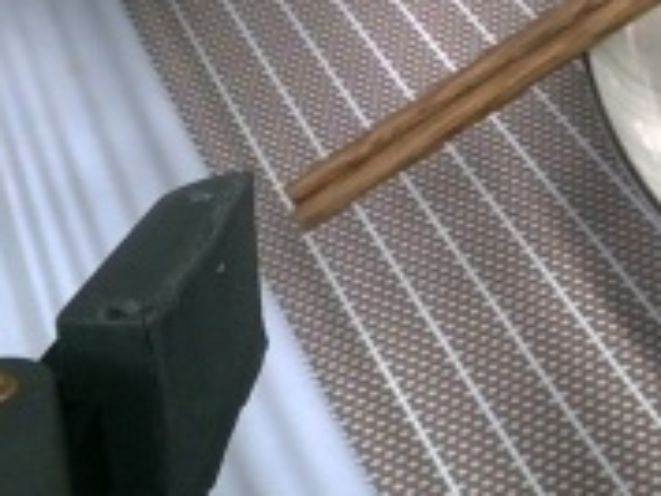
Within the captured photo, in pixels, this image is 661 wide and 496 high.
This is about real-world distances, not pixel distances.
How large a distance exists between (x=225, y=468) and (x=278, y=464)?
10 mm

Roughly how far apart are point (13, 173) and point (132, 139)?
0.031 meters

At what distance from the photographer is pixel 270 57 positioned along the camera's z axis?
21.0cm

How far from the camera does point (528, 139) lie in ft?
0.592

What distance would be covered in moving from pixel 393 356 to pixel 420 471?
23 mm

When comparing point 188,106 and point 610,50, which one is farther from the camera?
point 188,106

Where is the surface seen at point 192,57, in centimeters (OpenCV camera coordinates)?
(-3.6, -5.0, 21.5)

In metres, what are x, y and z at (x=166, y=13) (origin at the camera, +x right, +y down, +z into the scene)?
(-0.045, -0.065, 0.226)

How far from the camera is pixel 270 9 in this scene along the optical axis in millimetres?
218

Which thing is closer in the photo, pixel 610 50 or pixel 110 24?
pixel 610 50

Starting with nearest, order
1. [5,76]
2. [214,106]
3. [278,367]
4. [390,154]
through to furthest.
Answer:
[390,154] → [278,367] → [214,106] → [5,76]

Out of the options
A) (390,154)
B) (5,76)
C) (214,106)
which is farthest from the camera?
(5,76)

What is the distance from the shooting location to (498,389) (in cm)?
15.6

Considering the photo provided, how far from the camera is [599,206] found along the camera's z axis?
168 millimetres

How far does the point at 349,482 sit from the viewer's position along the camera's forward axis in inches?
6.09

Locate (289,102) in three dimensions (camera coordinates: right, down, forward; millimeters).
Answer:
(-10, -36, 201)

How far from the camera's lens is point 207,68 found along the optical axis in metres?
0.212

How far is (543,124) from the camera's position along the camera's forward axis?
0.595 ft

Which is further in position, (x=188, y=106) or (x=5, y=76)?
(x=5, y=76)

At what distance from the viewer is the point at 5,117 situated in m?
0.220

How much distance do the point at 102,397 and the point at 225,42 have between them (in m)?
0.159

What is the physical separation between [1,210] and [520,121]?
0.412ft
